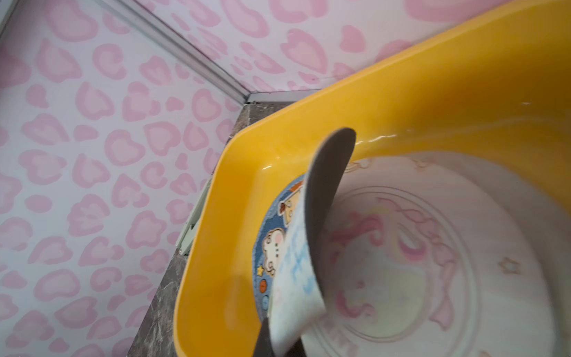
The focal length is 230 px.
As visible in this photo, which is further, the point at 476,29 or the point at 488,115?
the point at 488,115

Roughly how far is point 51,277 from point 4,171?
0.699 feet

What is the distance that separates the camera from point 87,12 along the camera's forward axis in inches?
15.18

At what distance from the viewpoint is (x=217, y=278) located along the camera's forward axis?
301 millimetres

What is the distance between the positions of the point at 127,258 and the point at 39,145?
272mm

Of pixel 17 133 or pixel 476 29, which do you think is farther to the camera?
pixel 17 133

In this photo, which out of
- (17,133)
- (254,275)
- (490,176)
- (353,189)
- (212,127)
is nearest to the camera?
(490,176)

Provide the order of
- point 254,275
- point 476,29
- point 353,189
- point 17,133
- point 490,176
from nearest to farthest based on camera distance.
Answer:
point 476,29, point 490,176, point 353,189, point 254,275, point 17,133

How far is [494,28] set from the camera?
13.4 cm

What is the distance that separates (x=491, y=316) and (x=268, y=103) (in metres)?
0.427

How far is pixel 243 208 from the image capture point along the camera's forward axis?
33.7 cm

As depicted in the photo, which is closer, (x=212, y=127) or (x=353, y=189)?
(x=353, y=189)

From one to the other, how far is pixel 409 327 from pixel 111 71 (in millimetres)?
568

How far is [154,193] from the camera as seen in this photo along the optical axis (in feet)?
1.725

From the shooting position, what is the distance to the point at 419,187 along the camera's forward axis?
175 mm

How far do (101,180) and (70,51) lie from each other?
224 millimetres

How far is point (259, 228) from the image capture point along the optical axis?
31.5cm

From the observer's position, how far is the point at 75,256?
18.46 inches

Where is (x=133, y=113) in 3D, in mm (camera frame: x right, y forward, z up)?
(-316, 463, 126)

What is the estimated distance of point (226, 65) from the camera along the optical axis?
0.479 m

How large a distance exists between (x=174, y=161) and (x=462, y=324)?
1.796 feet

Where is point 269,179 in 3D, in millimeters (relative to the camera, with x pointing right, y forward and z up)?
(-24, 334, -1)

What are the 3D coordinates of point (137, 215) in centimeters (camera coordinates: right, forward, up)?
(-34.0, 51.6, -7.9)
